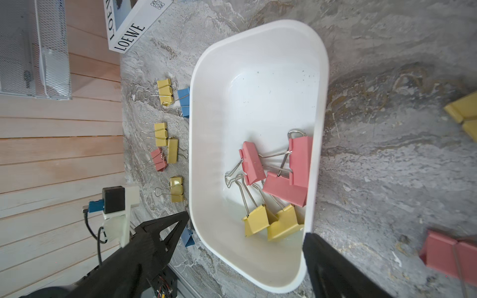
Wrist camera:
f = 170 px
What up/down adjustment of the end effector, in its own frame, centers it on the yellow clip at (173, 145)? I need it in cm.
Down by 6.6 centimeters
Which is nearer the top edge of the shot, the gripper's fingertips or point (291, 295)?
The gripper's fingertips
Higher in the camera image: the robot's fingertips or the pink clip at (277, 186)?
The pink clip at (277, 186)
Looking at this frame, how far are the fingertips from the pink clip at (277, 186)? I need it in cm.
12.5 centimeters
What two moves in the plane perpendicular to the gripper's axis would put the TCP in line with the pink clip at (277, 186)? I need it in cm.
Right by 5.8 centimeters / down by 4.5 centimeters
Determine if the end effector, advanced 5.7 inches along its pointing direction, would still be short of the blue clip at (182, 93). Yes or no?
Yes
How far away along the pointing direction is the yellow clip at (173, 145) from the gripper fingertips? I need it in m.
0.253 meters
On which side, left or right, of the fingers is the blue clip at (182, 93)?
Left
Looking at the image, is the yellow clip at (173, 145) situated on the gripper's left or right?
Left
